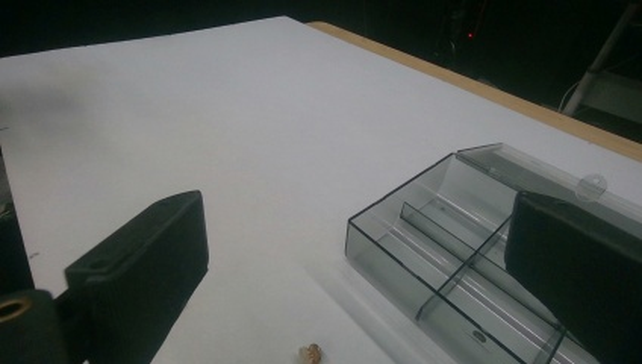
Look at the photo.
> How far is the point at (598, 117) from me, looking through this camera (centimetres)? Format: JSON
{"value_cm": 139}
> How far is the point at (600, 320) from me, looking through this camera (centimetres)? Format: JSON
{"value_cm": 7}
> How far is the point at (264, 62) from me, looking through this camera (centimetres)? Format: JSON
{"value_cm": 51}
> How far is the point at (182, 187) from me, looking through this camera (centimetres)? Format: JSON
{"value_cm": 28}
> How far is the point at (233, 252) from me, looking through this camera (centimetres)? Format: JSON
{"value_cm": 23}
> How far is the point at (144, 156) from me, looking through this camera (centimetres)? Format: JSON
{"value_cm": 31}
